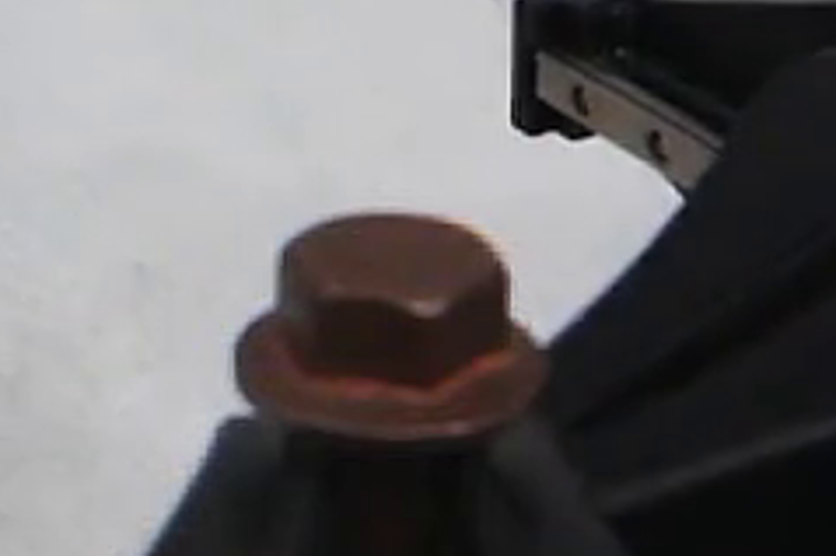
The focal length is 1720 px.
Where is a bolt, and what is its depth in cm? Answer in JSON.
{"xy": [386, 337], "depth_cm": 10.6}
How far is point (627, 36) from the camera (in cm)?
22.3
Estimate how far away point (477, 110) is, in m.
0.772
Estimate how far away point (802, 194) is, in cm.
16.1
